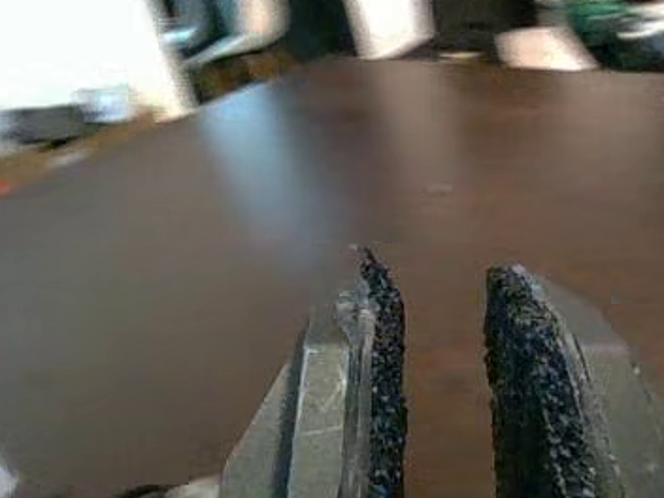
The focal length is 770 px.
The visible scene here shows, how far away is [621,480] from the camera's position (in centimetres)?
7.1

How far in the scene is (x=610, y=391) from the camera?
80mm

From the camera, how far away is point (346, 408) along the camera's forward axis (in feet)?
0.258

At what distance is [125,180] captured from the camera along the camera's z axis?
2.769ft

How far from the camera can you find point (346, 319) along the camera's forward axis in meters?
0.090

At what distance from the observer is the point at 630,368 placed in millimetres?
83

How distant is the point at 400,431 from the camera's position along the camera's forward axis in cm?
8.0

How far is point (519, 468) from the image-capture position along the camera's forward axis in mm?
85
